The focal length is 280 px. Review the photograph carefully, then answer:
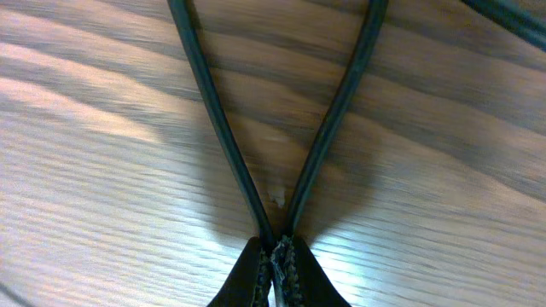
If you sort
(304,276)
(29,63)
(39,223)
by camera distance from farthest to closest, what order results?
1. (39,223)
2. (29,63)
3. (304,276)

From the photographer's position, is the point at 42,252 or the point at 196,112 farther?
the point at 42,252

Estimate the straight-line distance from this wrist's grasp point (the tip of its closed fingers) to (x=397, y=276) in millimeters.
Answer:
45

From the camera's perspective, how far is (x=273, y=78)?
7.9 cm

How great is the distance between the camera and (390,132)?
8.0 cm

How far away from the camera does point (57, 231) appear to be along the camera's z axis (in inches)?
4.24

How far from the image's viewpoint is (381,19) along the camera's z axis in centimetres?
6.9

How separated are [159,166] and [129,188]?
0.61 inches

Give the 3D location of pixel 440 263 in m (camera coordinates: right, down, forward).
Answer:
(0.056, 0.037, 0.092)

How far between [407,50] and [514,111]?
34mm

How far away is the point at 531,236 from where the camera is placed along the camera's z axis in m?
0.085

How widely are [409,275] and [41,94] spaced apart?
13.7 cm

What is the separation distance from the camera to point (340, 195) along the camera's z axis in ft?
0.290

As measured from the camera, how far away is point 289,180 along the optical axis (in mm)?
88

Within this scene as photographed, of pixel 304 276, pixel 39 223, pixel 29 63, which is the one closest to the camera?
pixel 304 276

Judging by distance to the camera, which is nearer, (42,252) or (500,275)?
(500,275)

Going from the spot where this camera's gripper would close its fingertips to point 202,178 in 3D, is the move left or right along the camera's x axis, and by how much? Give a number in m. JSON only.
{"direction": "left", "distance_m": 0.023}

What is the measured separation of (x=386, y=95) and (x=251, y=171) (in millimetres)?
46

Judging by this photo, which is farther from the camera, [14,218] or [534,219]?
[14,218]

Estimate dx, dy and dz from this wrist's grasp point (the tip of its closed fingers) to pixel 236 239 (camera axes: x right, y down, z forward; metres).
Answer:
(-0.013, -0.003, 0.003)

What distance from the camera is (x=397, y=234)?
9.0cm

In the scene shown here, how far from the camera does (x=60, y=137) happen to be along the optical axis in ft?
0.308

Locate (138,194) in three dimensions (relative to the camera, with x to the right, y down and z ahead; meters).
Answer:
(-0.048, 0.014, 0.097)

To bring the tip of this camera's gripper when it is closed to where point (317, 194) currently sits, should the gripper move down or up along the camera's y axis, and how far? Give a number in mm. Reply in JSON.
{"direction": "up", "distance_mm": 21}

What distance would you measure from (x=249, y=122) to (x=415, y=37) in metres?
0.050

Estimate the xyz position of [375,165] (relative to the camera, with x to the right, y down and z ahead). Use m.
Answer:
(0.030, 0.004, 0.084)

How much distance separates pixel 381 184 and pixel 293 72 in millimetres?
43
